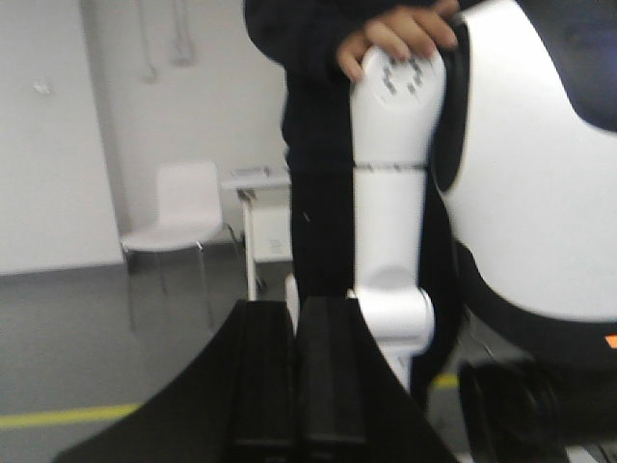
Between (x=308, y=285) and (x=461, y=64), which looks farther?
(x=308, y=285)

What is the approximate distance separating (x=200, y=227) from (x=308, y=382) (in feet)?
8.216

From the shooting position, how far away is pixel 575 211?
0.450 meters

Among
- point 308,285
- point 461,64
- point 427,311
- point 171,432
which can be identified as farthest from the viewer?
point 308,285

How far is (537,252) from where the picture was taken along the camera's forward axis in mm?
474

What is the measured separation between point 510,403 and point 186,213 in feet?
7.277

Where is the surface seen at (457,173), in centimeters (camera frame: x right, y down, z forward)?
(18.0, -4.4, 52.9)

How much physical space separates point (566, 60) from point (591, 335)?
0.267 m

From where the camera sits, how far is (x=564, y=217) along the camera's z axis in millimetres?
455

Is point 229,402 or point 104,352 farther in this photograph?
point 104,352

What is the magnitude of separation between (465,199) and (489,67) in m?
0.143

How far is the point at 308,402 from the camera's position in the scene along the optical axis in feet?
0.272

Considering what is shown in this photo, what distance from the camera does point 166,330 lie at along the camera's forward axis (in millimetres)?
2410

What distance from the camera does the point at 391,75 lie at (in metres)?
0.515

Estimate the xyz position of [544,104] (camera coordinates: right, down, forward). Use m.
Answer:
(0.231, -0.100, 0.443)

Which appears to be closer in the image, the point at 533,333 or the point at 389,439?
the point at 389,439

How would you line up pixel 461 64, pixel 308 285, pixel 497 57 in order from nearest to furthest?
pixel 497 57
pixel 461 64
pixel 308 285

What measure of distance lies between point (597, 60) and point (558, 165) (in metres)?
0.101

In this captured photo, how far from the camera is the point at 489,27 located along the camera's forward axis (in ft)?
1.587

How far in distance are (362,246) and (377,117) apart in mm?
153

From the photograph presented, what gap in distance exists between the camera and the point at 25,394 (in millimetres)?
1965

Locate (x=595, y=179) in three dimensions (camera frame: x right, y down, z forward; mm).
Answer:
(275, -30, 439)

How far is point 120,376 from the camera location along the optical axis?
2018mm
